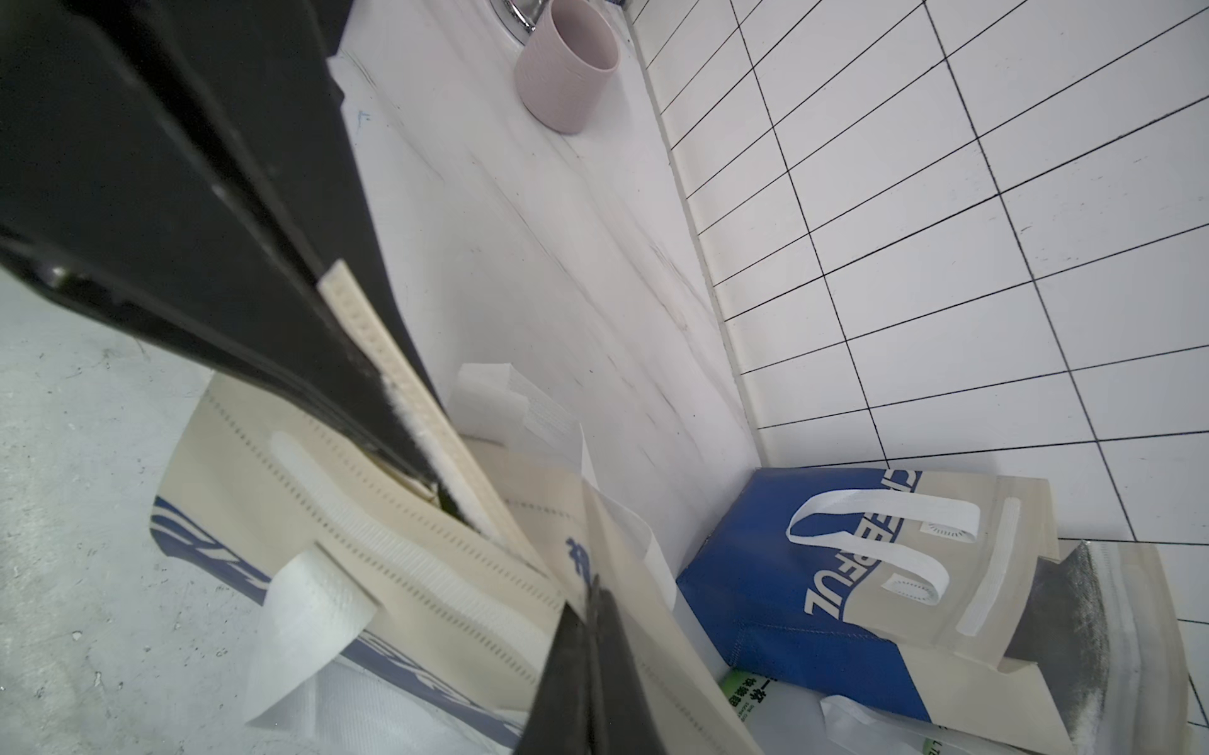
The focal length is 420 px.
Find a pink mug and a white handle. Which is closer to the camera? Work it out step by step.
Pink mug: pixel (568, 56), depth ~ 44.0 cm
White handle: pixel (951, 512), depth ~ 34.2 cm
Depths: 34.2 < 44.0
Closer: white handle
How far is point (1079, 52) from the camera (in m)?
0.328
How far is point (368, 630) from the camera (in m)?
0.125
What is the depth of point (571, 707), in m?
0.063
